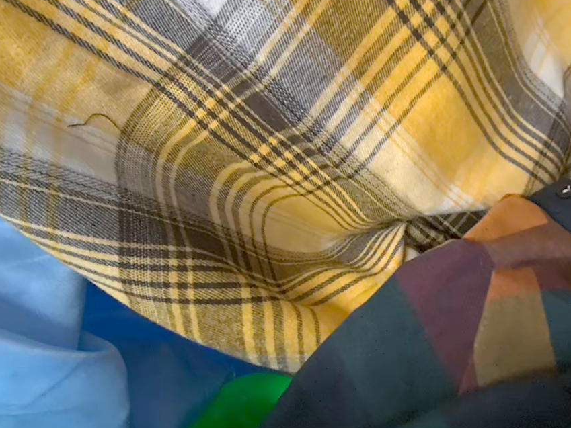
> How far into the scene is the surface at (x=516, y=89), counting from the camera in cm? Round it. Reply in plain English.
27 cm, roughly.
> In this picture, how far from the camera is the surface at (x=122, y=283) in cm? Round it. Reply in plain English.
24 cm or so.
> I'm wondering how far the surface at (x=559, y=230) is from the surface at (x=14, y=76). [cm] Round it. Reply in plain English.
That's roughly 27 cm.
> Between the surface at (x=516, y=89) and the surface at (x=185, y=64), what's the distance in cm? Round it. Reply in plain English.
Looks like 20 cm.
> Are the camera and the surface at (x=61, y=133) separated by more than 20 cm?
Yes
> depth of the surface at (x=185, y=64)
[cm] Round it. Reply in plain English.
Depth: 24 cm.
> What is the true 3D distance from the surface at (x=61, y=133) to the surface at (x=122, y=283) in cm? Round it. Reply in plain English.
Around 7 cm, point to point.
